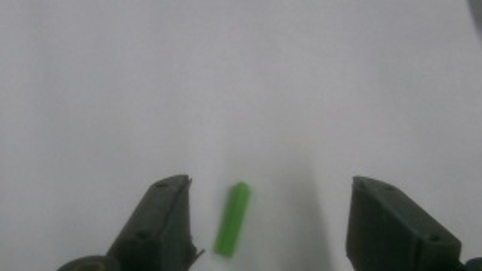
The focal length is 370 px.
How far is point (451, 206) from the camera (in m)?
0.129
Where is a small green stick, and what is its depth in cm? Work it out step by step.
Position in the image: (232, 220)
Edges: (222, 256), (242, 182)
Size in the image = sqrt((242 - 222)^2 + (256 - 182)^2) = 77 px
Actual size: about 2.6 cm
Depth = focal length * actual size / size in the image = 370 * 2.6 / 77 = 12.5 cm
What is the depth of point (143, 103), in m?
0.136
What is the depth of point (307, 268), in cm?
12.8
